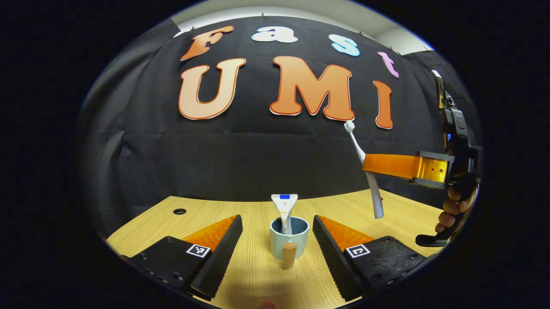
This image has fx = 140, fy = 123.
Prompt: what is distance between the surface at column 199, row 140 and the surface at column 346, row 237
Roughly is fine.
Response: About 60 centimeters apart.

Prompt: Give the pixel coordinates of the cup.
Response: column 289, row 237

